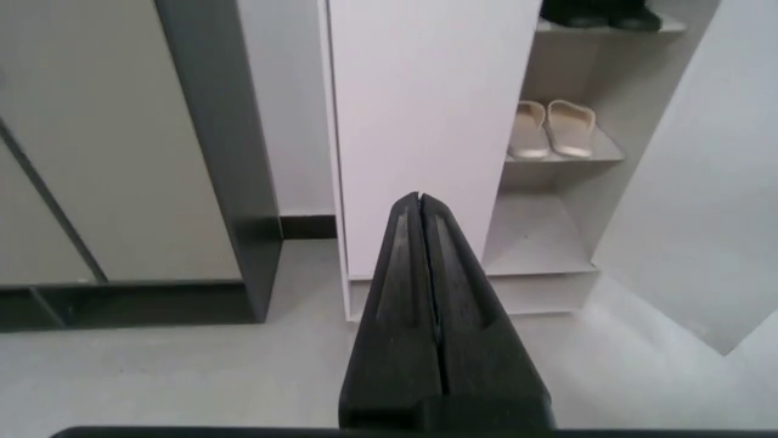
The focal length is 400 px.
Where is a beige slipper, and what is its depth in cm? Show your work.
Location: (571, 117)
Endpoints: (547, 127), (592, 130)
Size in pixels = sqrt((592 - 547)^2 + (130 - 127)^2) = 45 px
Real size ≈ 7.3 cm
Distance from the camera = focal length * real size / size in pixels = 400 * 7.3 / 45 = 64.9 cm
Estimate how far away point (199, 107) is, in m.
0.472
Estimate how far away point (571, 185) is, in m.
0.751
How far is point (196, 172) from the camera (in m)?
0.510
